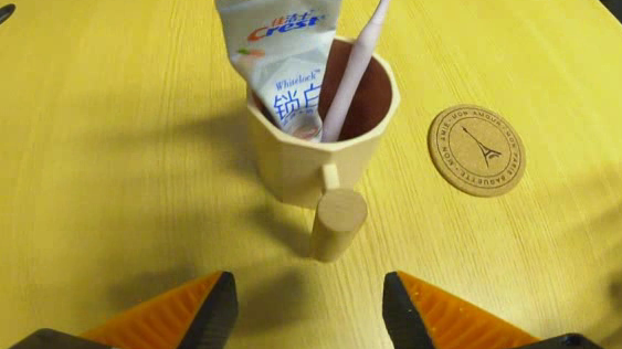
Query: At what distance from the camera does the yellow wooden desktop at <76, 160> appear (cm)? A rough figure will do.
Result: Roughly 25 cm from the viewpoint.
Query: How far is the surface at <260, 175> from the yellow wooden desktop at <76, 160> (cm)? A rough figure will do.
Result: Approximately 16 cm.
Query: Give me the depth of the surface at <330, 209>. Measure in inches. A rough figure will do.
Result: 5 in.
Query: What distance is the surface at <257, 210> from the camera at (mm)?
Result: Maybe 245 mm.
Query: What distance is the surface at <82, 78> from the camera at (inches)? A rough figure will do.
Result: It's roughly 11 in from the lens.
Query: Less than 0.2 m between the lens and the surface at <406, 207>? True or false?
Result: False.
